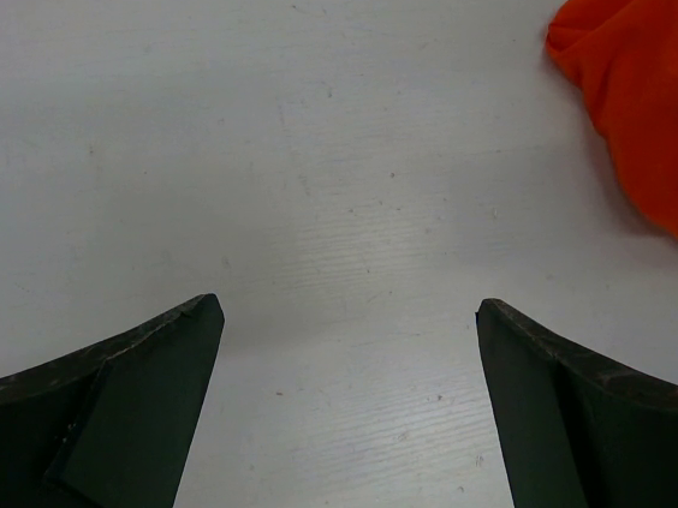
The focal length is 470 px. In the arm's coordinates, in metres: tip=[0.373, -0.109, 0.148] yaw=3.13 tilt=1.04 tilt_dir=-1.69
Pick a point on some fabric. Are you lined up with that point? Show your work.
Fabric: pixel (656, 40)
Going straight down, the gripper lands at: (317, 316)
Error right in the image ≈ 0.183 m
Error up in the image ≈ 0.154 m
Image right, in the arm's axes = (cos(yaw), sin(yaw)) = (cos(3.13), sin(3.13)) = (-1.000, 0.012)
Image up, in the arm's axes = (-sin(yaw), cos(yaw)) = (-0.012, -1.000)
Move = error right × image right + error up × image up = 0.183 × (-1.000, 0.012) + 0.154 × (-0.012, -1.000) = (-0.185, -0.152) m
Goal = tip + move = (0.373, -0.109) + (-0.185, -0.152) = (0.188, -0.261) m
Distance to move = √((-0.185)² + (-0.152)²) = 0.239 m
Lined up (within 0.02 m)? 0.239 ≥ 0.02, so no
